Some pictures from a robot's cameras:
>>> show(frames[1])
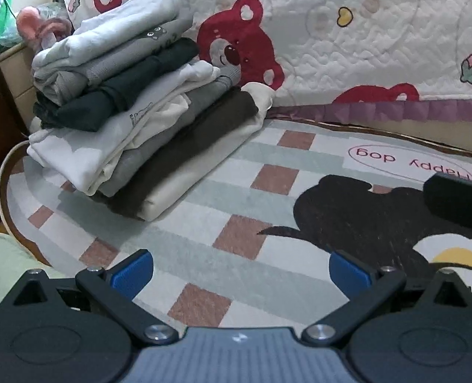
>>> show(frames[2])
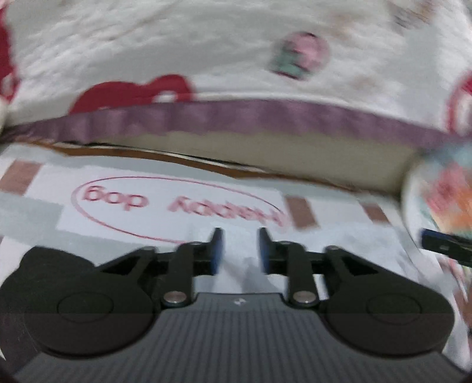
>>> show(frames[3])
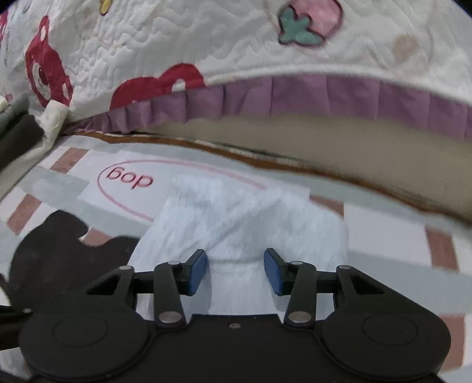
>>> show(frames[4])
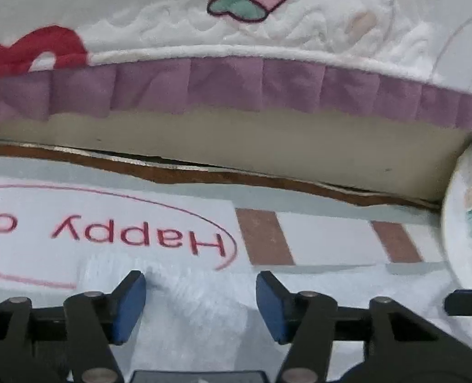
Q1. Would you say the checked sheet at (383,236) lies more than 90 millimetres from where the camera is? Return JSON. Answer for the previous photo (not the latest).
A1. {"answer": true}

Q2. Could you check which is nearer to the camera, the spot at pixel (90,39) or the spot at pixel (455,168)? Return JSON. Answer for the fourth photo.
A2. {"answer": "spot at pixel (90,39)"}

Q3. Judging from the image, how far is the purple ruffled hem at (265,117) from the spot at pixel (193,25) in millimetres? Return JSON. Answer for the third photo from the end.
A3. {"answer_mm": 155}

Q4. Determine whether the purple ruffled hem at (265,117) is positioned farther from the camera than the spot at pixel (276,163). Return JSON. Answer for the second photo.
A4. {"answer": false}

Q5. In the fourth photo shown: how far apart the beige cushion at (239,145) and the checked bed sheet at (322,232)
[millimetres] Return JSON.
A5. {"answer_mm": 125}

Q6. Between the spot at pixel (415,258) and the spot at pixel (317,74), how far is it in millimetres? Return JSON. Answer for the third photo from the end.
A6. {"answer_mm": 378}

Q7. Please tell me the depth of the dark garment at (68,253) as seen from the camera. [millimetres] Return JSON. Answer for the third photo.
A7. {"answer_mm": 190}

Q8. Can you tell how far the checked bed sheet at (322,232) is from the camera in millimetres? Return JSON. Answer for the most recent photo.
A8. {"answer_mm": 353}

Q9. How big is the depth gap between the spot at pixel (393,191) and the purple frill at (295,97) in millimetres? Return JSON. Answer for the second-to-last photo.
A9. {"answer_mm": 48}

